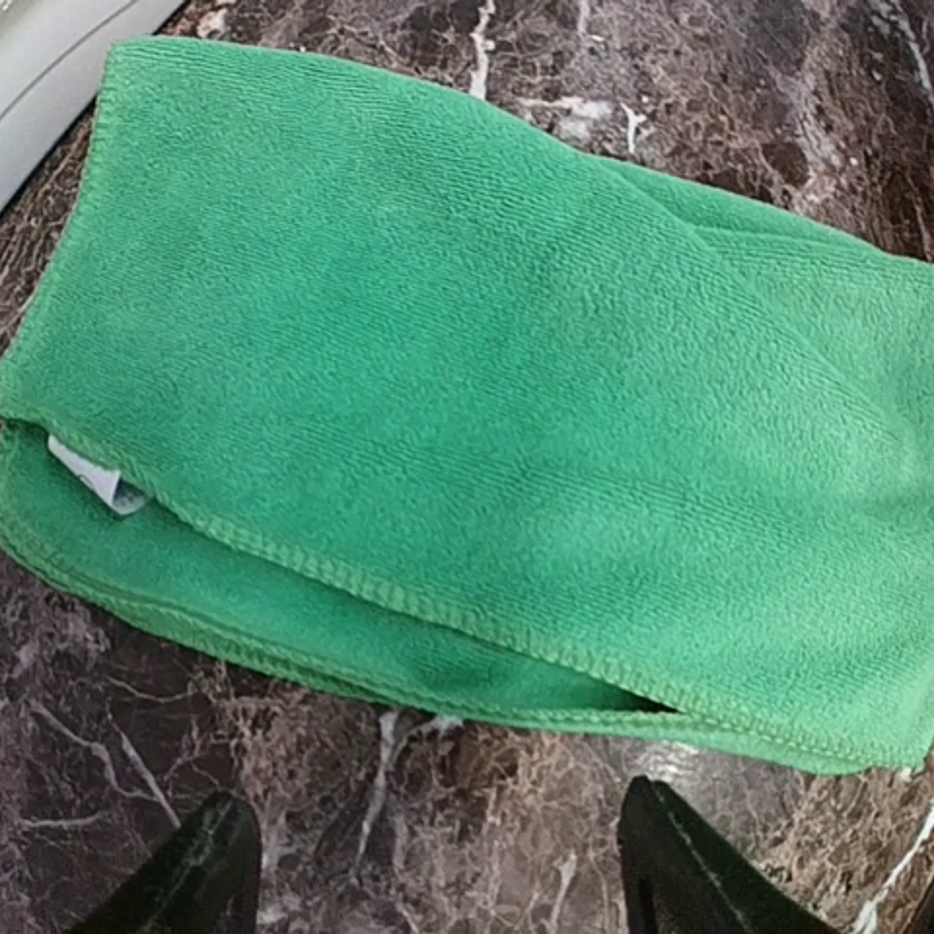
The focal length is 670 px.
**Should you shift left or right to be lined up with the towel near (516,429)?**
right

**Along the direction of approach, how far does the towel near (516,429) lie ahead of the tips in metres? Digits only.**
0.081

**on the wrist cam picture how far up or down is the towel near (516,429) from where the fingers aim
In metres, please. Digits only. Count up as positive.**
0.033

